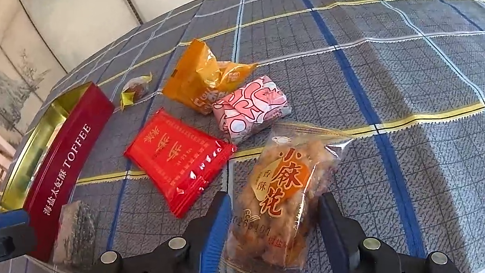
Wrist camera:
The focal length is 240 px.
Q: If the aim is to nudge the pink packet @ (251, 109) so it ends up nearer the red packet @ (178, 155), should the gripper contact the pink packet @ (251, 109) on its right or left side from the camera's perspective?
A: Right
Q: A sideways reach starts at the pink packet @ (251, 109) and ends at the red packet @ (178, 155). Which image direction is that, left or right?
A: Left
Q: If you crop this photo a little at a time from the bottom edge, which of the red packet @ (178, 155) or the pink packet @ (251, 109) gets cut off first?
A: The red packet
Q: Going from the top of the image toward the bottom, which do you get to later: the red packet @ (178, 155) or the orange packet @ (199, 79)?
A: The red packet
